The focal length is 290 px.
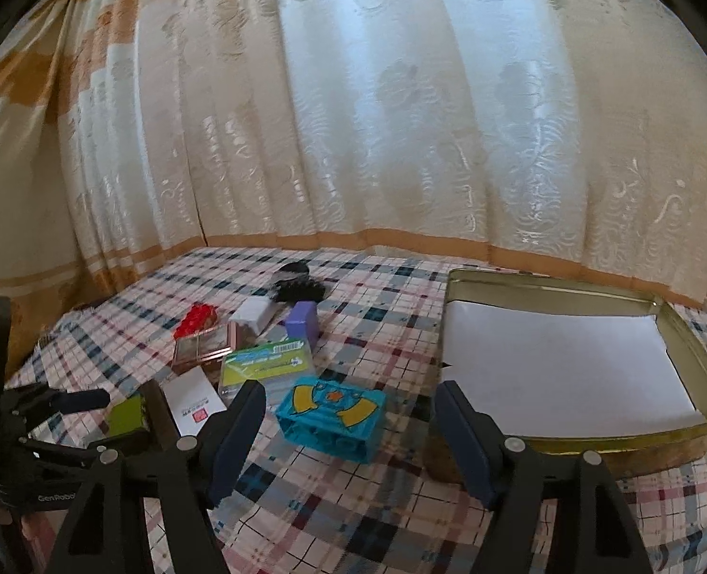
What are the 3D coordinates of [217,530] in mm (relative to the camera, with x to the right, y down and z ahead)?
(-82, 143, 115)

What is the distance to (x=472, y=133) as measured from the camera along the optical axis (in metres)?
0.32

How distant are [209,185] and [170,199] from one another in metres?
0.14

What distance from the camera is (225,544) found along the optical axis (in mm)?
106

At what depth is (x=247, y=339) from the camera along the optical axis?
28.8cm

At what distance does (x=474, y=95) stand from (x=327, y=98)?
21.1cm

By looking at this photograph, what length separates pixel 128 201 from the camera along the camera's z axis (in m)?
0.60

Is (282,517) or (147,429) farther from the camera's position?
(147,429)

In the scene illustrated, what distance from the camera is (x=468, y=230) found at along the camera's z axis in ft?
1.29

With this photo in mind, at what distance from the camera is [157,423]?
16.2 cm

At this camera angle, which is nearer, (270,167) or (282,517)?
(282,517)

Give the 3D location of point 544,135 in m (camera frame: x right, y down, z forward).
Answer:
(0.237, -0.194, 0.272)

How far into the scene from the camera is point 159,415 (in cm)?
16.8

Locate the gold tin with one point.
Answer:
[584, 444]

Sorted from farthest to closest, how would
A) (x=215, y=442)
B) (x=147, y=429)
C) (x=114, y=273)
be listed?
1. (x=114, y=273)
2. (x=147, y=429)
3. (x=215, y=442)

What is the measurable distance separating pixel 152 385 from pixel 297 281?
19.0 cm

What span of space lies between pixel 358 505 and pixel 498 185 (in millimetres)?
391

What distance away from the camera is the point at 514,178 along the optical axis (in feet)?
1.07
